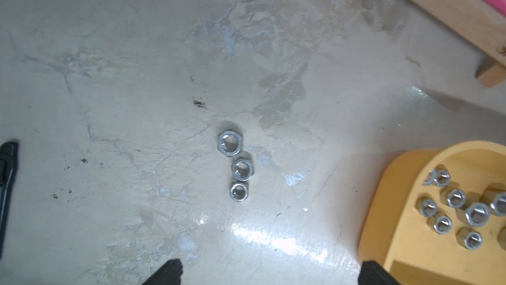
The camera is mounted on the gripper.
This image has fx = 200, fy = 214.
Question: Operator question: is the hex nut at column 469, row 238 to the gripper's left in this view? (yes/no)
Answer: No

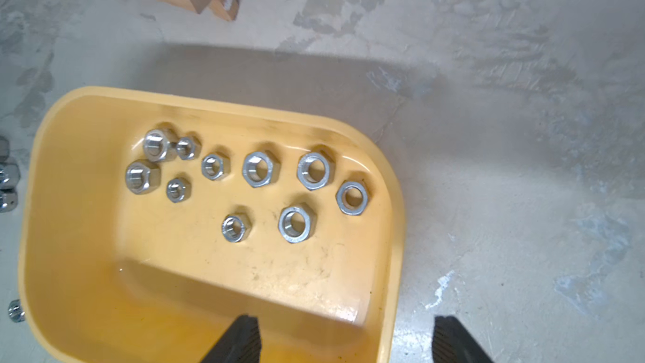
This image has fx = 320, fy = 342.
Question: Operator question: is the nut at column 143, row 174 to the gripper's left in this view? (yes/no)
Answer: Yes

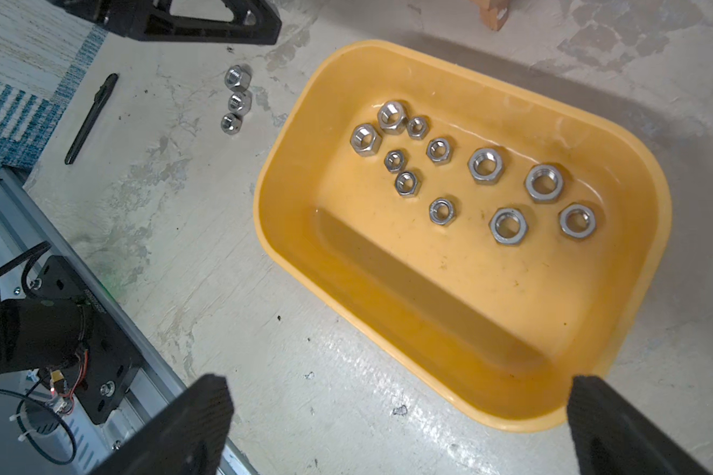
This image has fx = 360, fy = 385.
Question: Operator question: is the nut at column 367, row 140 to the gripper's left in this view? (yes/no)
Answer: Yes

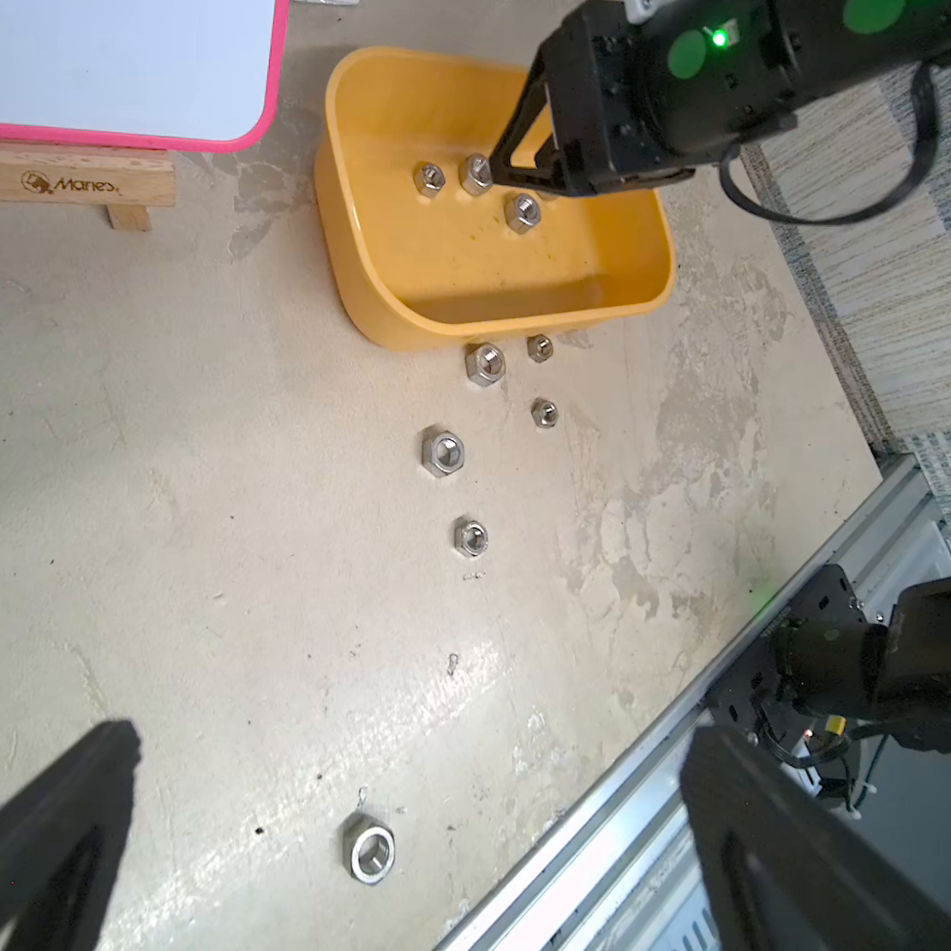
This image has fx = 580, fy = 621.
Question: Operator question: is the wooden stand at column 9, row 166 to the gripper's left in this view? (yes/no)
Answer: Yes

